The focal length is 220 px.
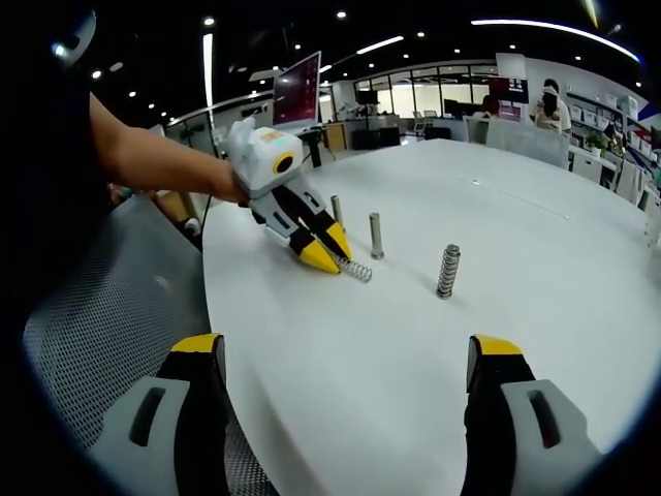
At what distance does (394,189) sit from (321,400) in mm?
421

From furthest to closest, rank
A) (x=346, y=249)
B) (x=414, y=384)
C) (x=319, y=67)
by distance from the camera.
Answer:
(x=319, y=67) > (x=346, y=249) > (x=414, y=384)

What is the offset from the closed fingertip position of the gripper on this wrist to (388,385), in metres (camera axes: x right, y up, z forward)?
(0.034, -0.045, 0.013)

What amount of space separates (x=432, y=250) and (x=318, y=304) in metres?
0.157

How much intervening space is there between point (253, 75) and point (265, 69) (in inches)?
20.29

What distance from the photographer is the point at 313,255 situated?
9.68 inches

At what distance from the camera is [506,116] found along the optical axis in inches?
74.11

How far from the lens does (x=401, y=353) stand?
0.525 feet

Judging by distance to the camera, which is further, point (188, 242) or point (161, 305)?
point (188, 242)

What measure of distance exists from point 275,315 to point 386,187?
14.57 inches

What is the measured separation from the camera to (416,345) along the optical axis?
0.163 m

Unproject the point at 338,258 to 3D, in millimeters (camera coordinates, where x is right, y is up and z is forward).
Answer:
(-1, -18, 268)

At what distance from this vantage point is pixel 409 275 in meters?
0.237

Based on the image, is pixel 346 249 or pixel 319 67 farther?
pixel 319 67

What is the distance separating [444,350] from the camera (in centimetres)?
15.2

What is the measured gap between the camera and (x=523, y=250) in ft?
0.740

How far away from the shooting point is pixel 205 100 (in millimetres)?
3939

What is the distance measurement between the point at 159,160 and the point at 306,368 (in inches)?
12.54

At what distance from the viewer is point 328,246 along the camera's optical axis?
274 millimetres

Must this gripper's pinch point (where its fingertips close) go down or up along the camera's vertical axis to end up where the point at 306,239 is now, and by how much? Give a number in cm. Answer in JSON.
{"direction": "up", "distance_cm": 6.7}

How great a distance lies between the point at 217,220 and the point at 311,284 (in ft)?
1.237

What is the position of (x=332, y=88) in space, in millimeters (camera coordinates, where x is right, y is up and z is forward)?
(-206, 4559, 5267)

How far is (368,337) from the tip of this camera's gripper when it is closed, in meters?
0.062

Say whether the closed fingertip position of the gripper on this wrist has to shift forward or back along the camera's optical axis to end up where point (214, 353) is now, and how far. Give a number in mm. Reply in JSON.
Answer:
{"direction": "back", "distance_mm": 51}

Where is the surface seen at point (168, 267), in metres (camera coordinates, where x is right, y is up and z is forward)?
(-0.253, -0.034, 0.254)

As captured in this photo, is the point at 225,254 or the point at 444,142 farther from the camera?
the point at 444,142

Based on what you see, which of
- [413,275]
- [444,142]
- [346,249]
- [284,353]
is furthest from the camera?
[444,142]
